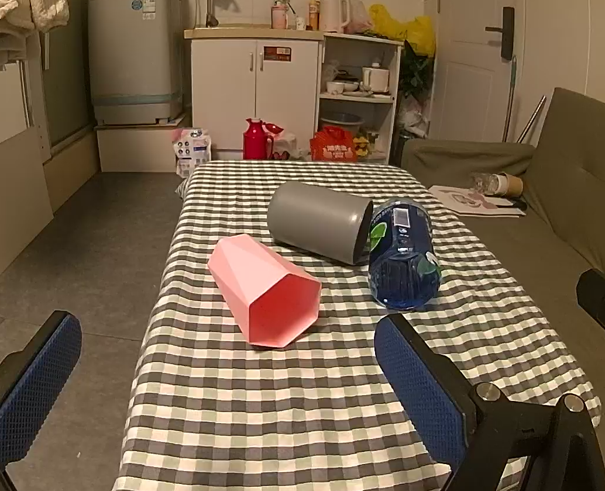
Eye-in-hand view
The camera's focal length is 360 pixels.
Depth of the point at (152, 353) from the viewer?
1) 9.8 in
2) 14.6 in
1
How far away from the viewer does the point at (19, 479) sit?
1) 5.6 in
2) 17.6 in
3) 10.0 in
2
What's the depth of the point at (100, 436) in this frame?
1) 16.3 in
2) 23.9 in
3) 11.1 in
2
